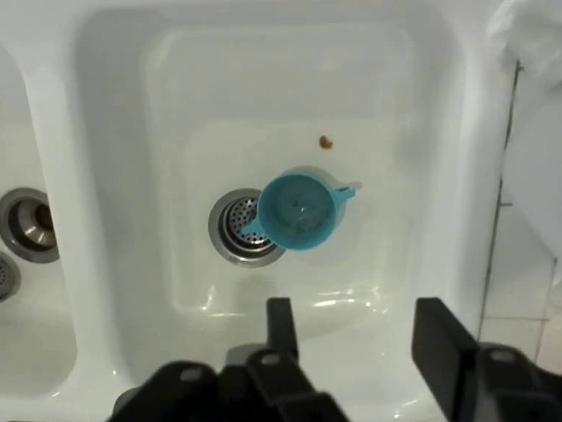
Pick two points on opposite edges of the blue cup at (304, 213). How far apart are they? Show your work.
Physical size ≈ 10.1 cm
Endpoints: (261, 191), (335, 229)
Size in the image = √((335 − 261)² + (229 − 191)²) = 83 px
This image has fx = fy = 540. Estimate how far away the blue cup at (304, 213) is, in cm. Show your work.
Depth = focal length × physical size ÷ size in the image = 540 × 10.1 ÷ 83 = 65.7 cm
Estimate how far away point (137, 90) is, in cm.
63.6
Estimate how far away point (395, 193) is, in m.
0.660
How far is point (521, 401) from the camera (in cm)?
10.1
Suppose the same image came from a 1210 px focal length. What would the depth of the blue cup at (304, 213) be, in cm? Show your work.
Depth = focal length × physical size ÷ size in the image = 1210 × 10.1 ÷ 83 = 147.2 cm
